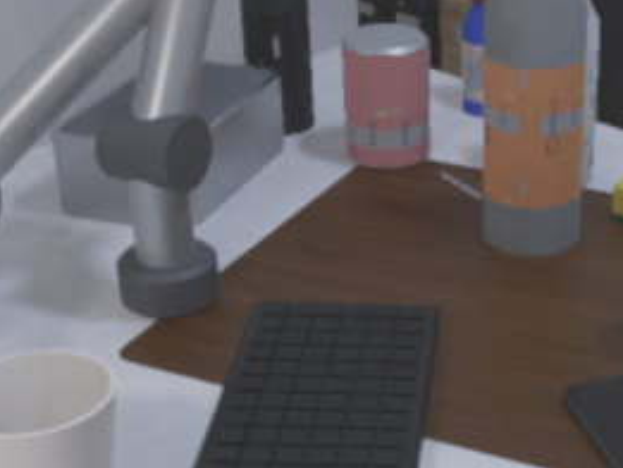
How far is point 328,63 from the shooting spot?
4.892 ft

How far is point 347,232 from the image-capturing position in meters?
1.139

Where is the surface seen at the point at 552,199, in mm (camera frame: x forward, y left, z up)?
(1068, -180, 26)

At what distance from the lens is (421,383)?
0.910m

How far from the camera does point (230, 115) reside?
1.187 m

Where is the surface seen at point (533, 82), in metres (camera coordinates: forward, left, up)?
(1.026, -0.159, 0.109)

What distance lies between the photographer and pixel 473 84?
133.2cm

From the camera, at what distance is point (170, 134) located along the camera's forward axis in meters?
0.971

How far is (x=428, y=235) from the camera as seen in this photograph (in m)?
1.128

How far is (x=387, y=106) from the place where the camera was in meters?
1.211

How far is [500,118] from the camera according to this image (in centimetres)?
105.2
